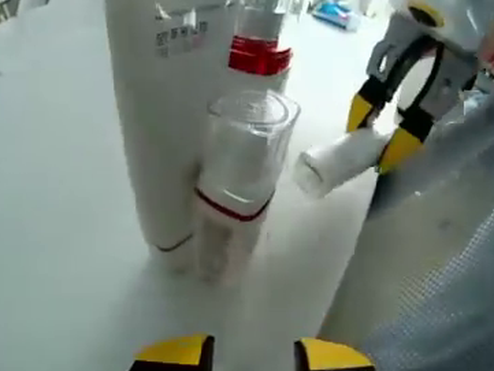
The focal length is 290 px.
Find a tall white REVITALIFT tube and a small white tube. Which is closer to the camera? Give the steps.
Tall white REVITALIFT tube: at (185, 2), depth ≈ 6.7 cm
Small white tube: at (325, 166), depth ≈ 18.7 cm
Depths: 6.7 < 18.7
Closer: tall white REVITALIFT tube
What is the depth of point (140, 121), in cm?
8.7
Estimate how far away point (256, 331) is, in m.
0.164
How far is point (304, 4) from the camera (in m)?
0.846
